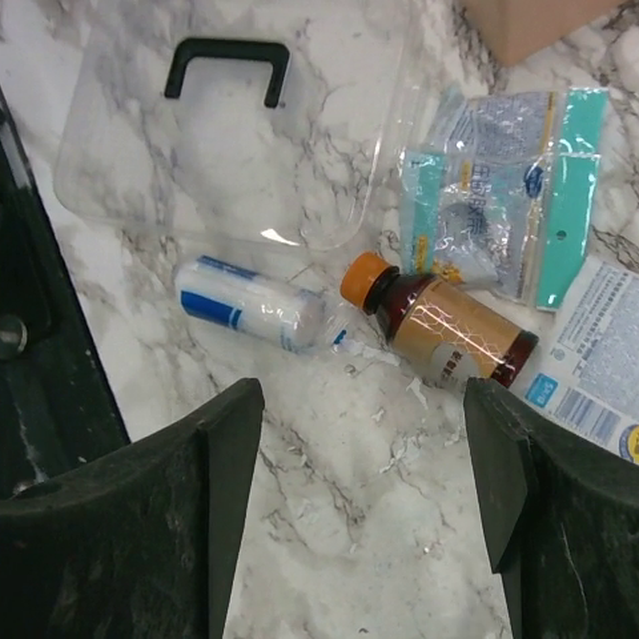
Tell me the sideways distance I'd have to cover to line up with the brown orange-capped bottle located at column 451, row 336.
(A) 3.8 cm to the left
(B) 3.8 cm to the right
B
Tell me the sideways distance I'd have to cover to line up with the orange cap located at column 362, row 273.
0.4 cm to the left.
Tell me the sideways distance I'd have to cover to line up with the black handle located at column 193, row 47.
(A) 10.8 cm to the right
(B) 10.8 cm to the left
B
How far forward must the end effector still travel before its fingertips draw level with the orange cap located at column 362, row 273?
(A) 10.6 cm
(B) 5.2 cm
A
How much farther forward along the approach axis is the black handle located at column 193, row 47 than the fingertips?
(A) 25.3 cm
(B) 13.6 cm
(C) 7.3 cm
A
